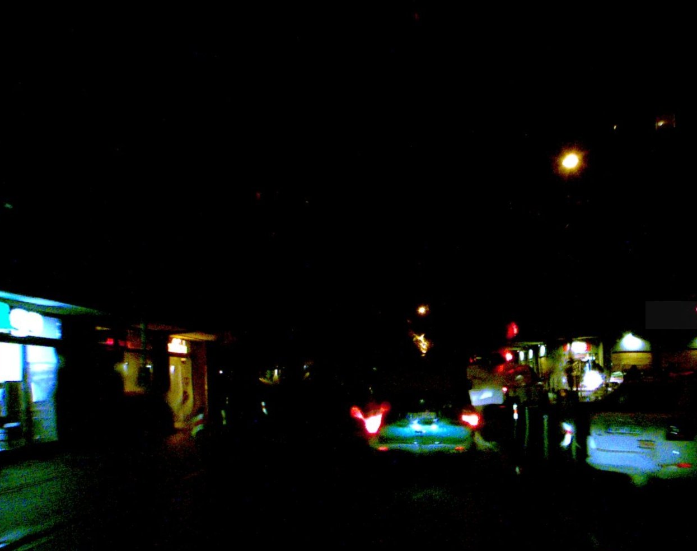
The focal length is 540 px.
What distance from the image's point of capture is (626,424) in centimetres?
604

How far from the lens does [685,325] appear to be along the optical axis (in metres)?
28.3

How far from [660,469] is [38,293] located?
10.5 meters

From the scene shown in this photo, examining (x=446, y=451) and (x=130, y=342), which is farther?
(x=130, y=342)

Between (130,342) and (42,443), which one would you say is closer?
(42,443)

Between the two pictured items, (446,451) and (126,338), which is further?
(126,338)

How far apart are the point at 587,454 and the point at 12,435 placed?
10602 millimetres

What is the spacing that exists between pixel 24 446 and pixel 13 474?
7.20 ft

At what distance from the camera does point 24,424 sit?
1137 centimetres

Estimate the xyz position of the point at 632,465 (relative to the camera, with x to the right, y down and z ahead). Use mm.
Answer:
(3331, 2148, 5768)

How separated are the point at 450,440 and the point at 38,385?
353 inches

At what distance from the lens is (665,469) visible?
17.9 ft

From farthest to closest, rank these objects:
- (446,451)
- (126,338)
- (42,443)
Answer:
1. (126,338)
2. (42,443)
3. (446,451)

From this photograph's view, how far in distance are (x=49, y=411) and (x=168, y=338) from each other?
201 inches

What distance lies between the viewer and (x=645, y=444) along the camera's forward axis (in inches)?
226

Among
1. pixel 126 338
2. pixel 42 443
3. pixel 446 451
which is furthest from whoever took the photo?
pixel 126 338

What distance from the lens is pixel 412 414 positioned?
8543mm

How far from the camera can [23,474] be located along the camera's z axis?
9203 mm

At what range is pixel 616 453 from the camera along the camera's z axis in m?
5.99

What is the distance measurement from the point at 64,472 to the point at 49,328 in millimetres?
4209

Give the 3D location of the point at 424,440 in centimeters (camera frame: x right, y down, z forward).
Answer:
(121, 258, 832)

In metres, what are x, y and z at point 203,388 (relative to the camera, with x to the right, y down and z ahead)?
(-5.20, 4.07, 20.05)

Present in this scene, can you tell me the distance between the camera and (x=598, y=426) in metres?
6.77
